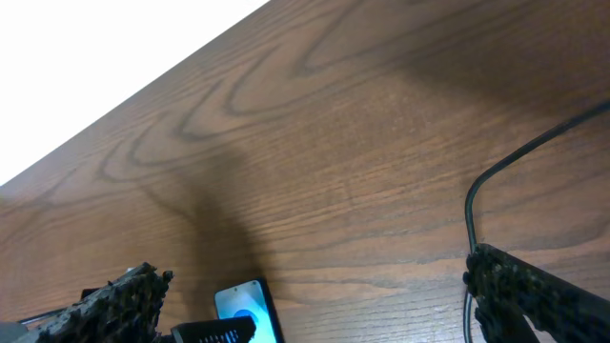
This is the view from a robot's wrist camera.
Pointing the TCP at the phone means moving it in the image down.
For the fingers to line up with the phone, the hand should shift 7 centimeters to the left.
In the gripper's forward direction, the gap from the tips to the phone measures 17 centimeters.
